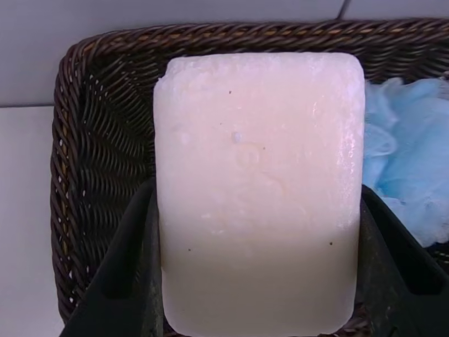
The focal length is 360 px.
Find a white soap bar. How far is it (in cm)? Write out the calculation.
Location: (259, 112)
Edges: (157, 196), (360, 196)
Apparent size = 360 - 157 = 203 px
Actual size ≈ 6.2 cm
Distance = focal length × actual size / apparent size = 360 × 6.2 / 203 = 11.0 cm
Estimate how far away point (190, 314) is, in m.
0.117
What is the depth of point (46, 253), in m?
0.309
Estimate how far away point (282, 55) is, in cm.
10.4
